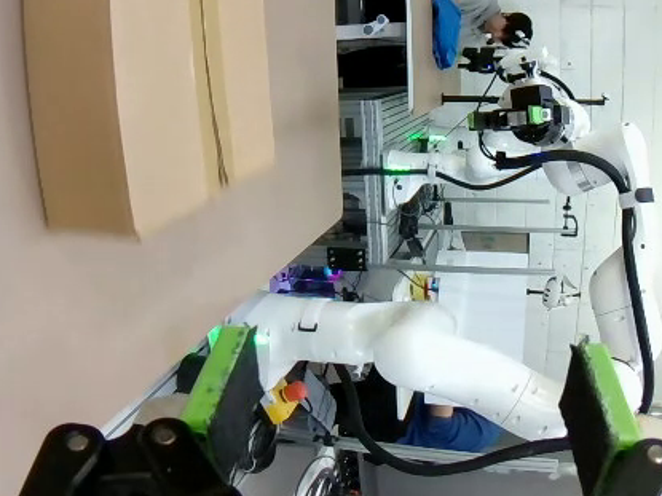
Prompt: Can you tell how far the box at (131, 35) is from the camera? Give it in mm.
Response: Maybe 402 millimeters.

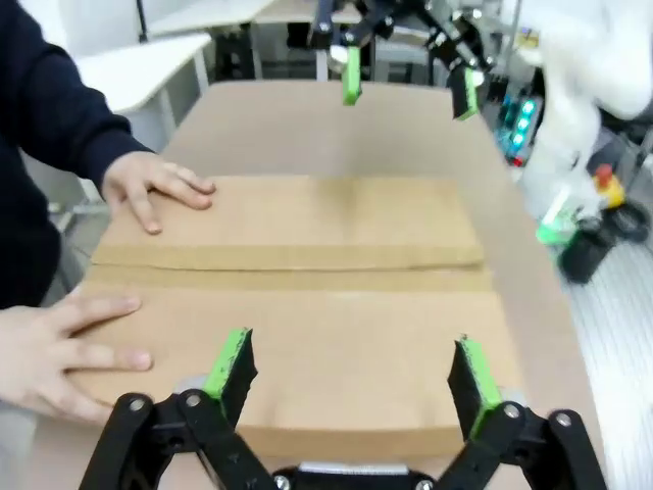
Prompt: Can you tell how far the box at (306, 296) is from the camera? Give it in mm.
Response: Maybe 273 millimeters.

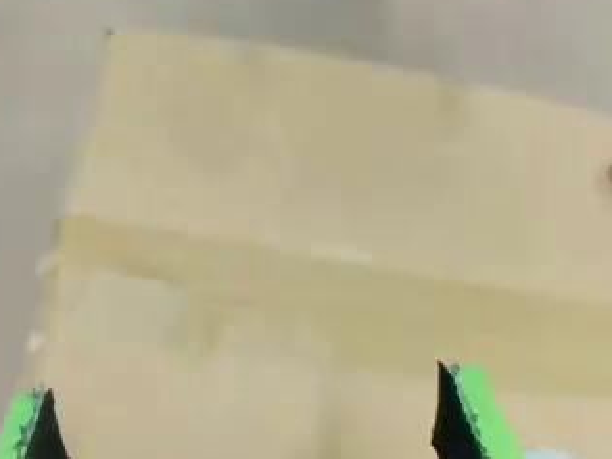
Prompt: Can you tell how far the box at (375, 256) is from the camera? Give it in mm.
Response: Maybe 281 millimeters.

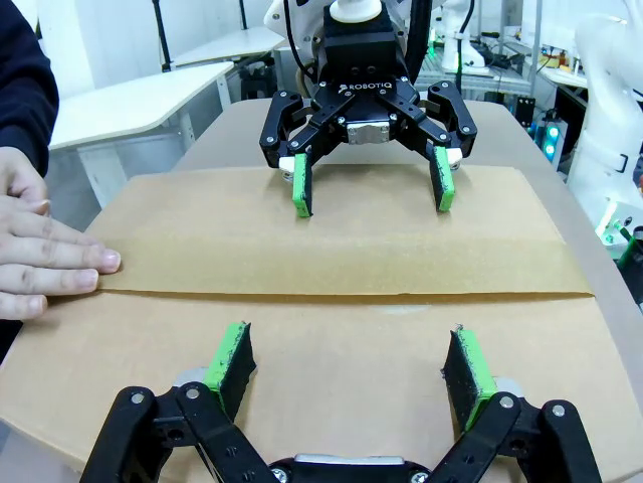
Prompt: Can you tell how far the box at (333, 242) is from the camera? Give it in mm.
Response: Maybe 218 millimeters.

